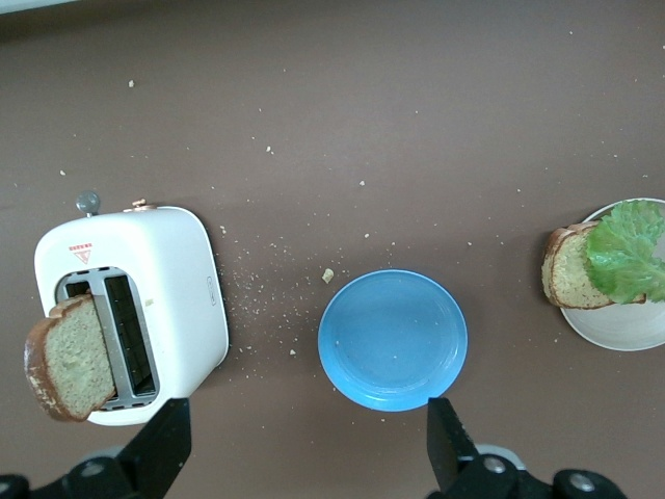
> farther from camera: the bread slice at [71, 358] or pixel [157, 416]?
The bread slice at [71, 358]
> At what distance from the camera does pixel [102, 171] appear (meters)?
0.543 meters
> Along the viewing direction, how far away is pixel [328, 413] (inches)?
22.8 inches
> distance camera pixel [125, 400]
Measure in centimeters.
41.8 centimeters
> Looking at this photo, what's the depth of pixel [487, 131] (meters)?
0.510 meters
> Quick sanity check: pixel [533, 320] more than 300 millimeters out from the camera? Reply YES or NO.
YES
